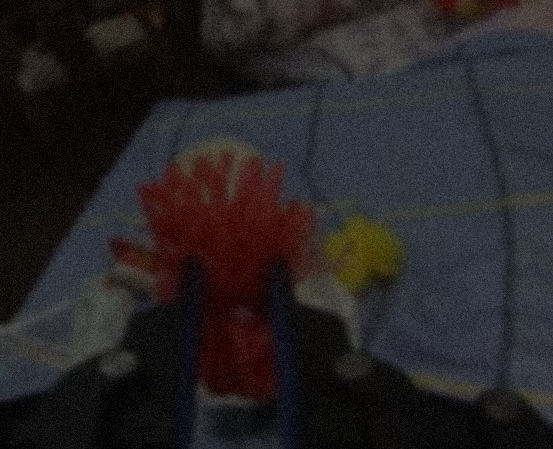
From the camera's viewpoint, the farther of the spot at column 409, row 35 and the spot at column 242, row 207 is the spot at column 409, row 35.
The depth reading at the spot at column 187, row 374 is 8.2 cm.
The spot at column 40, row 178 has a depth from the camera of 165.4 cm.
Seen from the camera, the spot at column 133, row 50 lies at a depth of 111.4 cm.
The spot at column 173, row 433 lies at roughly 6.9 cm from the camera.
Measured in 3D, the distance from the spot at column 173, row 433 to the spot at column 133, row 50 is 118.9 cm.
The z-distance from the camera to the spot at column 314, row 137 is 46.1 cm.
